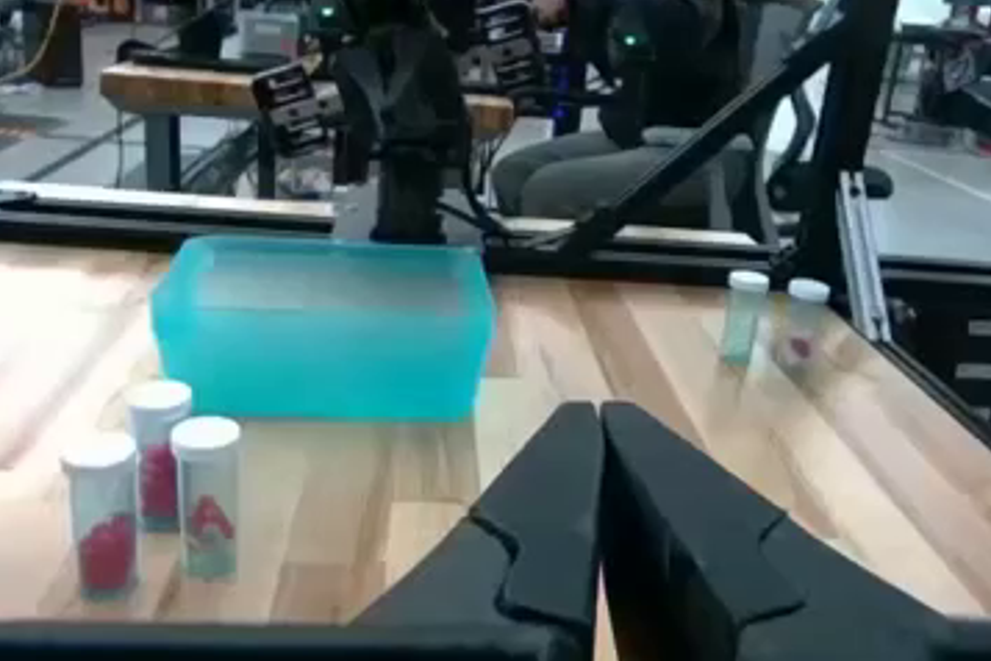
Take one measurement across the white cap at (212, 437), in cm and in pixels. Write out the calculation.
Physical size ~ 2.7 cm
Edge pixels: (170, 437), (240, 437)
Size in pixels = 240 - 170 = 70 px
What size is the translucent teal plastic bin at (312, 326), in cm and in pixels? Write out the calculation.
Physical size ~ 18.2 cm
Edge pixels: (153, 323), (488, 332)
Size in pixels = sqrt((488 - 153)**2 + (332 - 323)**2) = 335 px
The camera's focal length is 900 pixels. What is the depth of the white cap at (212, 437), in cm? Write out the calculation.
Distance from the camera = focal length * physical size / size in pixels = 900 * 2.7 / 70 = 34.7 cm
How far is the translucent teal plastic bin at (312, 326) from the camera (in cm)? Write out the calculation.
Distance from the camera = focal length * physical size / size in pixels = 900 * 18.2 / 335 = 48.9 cm
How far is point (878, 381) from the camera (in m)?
0.63
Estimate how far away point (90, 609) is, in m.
0.34
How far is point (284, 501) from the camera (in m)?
0.43
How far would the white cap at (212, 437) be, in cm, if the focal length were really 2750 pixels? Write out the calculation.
Distance from the camera = focal length * physical size / size in pixels = 2750 * 2.7 / 70 = 106.1 cm
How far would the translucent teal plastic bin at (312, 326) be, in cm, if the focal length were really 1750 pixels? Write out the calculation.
Distance from the camera = focal length * physical size / size in pixels = 1750 * 18.2 / 335 = 95.1 cm
